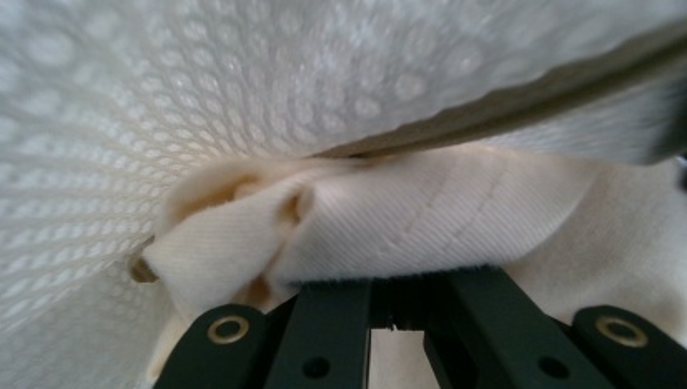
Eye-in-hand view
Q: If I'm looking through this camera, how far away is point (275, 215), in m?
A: 0.075 m
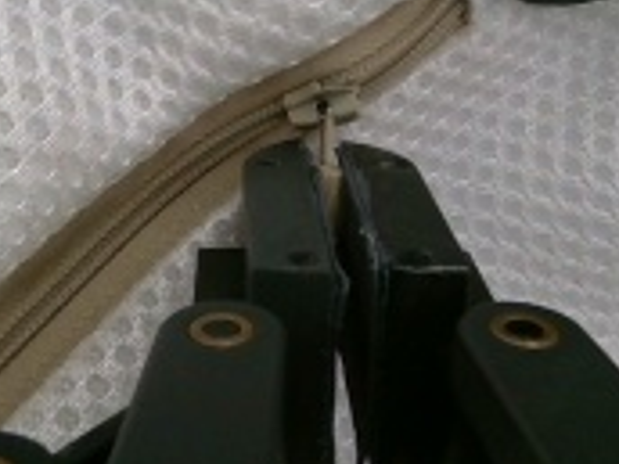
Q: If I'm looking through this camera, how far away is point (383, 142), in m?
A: 0.120 m
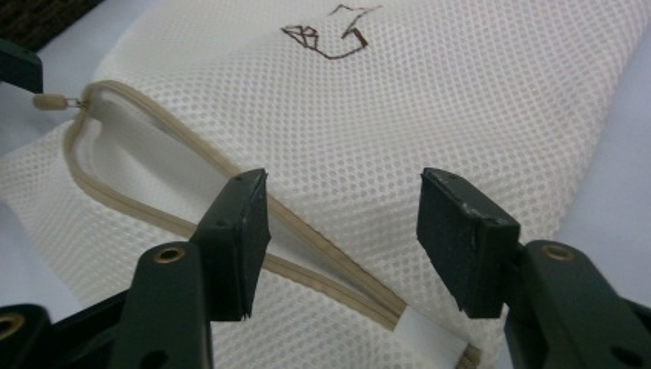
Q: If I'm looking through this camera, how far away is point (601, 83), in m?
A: 0.159 m
